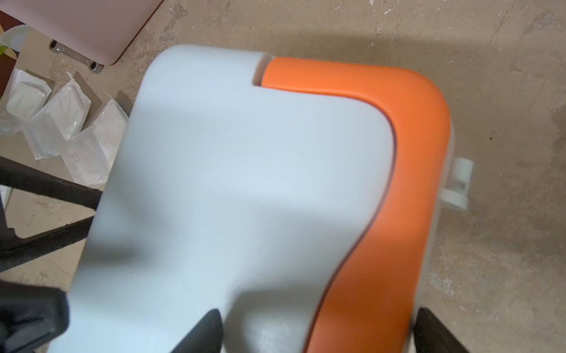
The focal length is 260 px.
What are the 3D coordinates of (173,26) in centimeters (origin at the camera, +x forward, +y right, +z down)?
(38.6, -15.0, -19.6)

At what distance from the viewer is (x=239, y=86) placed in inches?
4.66

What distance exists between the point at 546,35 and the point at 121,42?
19.88 inches

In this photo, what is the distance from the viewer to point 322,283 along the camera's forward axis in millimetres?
89

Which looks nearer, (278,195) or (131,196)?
(278,195)

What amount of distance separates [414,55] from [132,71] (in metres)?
0.38

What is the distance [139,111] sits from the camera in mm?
140

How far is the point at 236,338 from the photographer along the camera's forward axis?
9.8 centimetres

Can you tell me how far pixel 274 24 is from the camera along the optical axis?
0.32 meters

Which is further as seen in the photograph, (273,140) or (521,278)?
(521,278)

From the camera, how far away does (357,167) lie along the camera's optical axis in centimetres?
9.2

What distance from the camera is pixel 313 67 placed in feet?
0.35

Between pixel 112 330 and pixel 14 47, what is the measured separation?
0.70 m

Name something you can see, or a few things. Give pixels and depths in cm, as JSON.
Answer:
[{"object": "orange handle", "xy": [406, 212], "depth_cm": 8.4}]

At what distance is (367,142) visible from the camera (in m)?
0.09

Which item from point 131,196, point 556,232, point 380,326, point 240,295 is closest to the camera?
point 380,326

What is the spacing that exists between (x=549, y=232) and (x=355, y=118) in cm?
20.1

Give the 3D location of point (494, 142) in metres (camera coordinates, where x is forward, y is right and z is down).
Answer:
(0.199, 0.179, -0.027)
